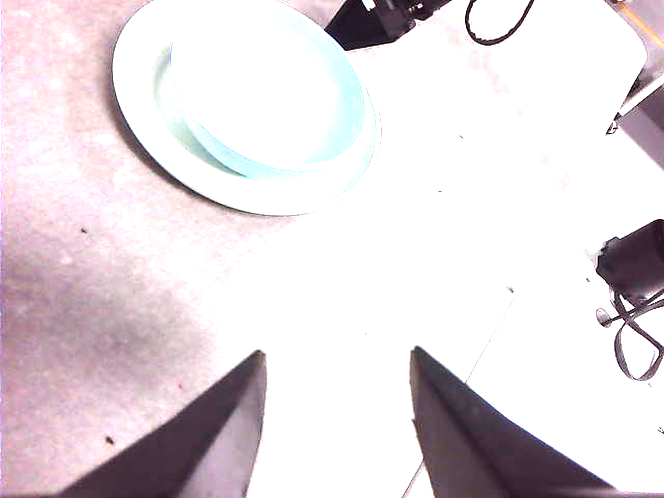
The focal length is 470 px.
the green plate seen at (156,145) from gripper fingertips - 0.245 meters.
